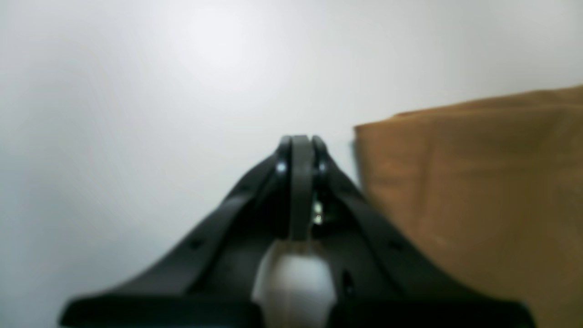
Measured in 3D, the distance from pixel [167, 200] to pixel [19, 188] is 6 centimetres.
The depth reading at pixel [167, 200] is 11 centimetres.
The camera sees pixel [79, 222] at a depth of 11 centimetres.
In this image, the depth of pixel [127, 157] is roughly 11 centimetres.
